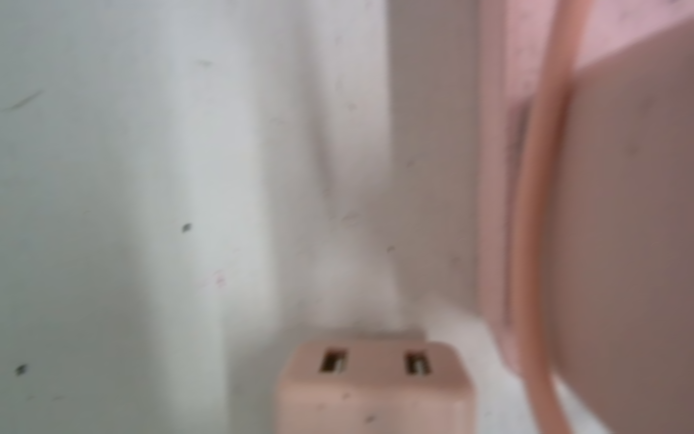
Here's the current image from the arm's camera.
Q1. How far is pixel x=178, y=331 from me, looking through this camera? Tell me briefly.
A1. The camera sees pixel x=178, y=331 at a depth of 106 mm.

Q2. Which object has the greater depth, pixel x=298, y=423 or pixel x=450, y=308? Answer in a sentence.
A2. Between pixel x=298, y=423 and pixel x=450, y=308, the one lying at greater depth is pixel x=450, y=308.

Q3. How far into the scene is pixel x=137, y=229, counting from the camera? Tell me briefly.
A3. Pixel x=137, y=229 is at a depth of 104 mm.

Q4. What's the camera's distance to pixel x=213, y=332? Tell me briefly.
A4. The distance between the lens and pixel x=213, y=332 is 105 mm.

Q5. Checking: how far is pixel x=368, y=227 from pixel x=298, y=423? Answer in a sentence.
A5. A string stretched from pixel x=368, y=227 to pixel x=298, y=423 would measure 45 mm.

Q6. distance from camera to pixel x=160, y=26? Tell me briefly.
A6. The image puts pixel x=160, y=26 at a depth of 97 mm.

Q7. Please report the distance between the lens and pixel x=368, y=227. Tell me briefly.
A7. The camera is separated from pixel x=368, y=227 by 96 mm.

